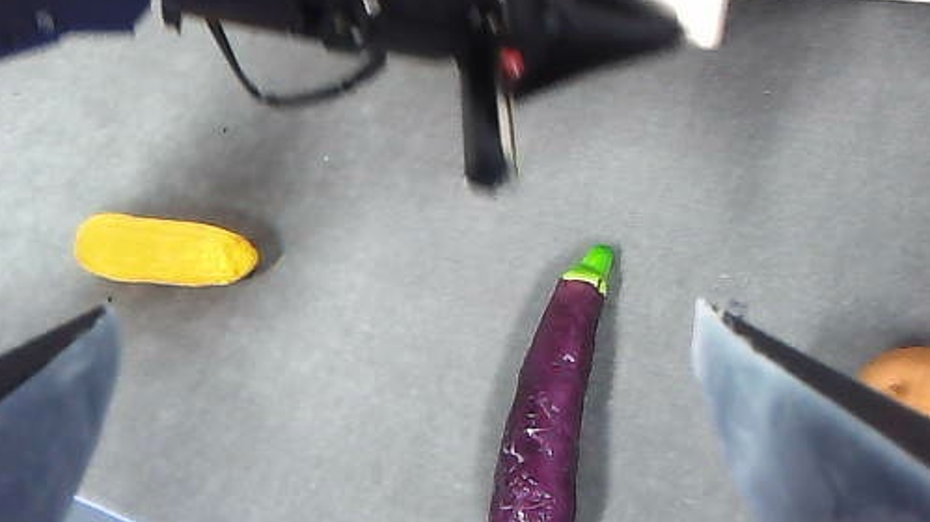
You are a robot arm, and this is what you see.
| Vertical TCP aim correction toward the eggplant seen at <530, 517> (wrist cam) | down |
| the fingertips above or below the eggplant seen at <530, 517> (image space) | above |
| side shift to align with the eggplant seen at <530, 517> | 5.2 cm to the right |
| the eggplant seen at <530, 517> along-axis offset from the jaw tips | 18.9 cm |
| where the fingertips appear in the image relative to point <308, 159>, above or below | below |
